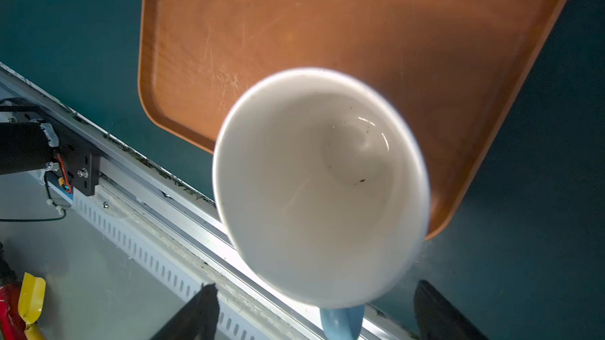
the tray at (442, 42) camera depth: 144 mm.
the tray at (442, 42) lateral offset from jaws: 86 mm right.
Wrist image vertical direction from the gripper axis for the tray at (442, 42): Up.
